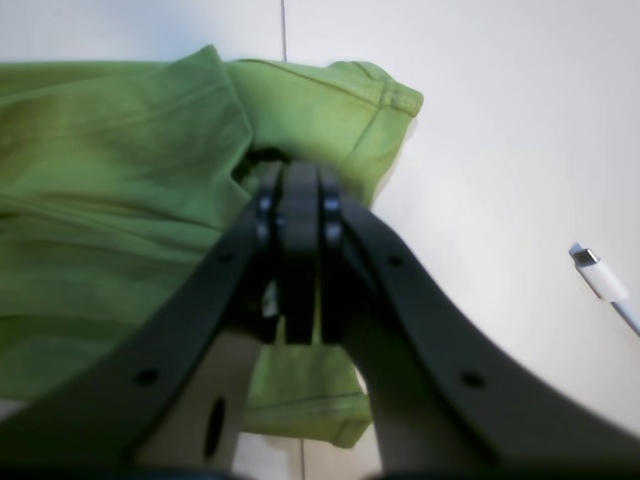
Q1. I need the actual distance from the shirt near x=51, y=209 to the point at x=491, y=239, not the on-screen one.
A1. Estimated: 0.186 m.

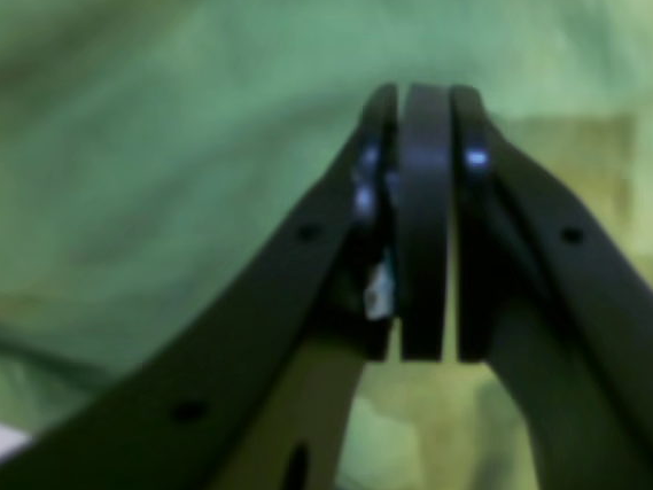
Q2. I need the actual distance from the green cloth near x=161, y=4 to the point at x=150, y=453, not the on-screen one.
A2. Estimated: 0.147 m.

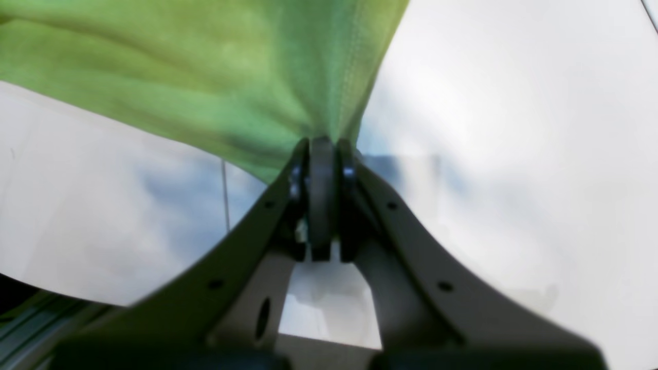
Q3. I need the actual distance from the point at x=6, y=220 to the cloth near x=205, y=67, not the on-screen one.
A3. Estimated: 0.189 m.

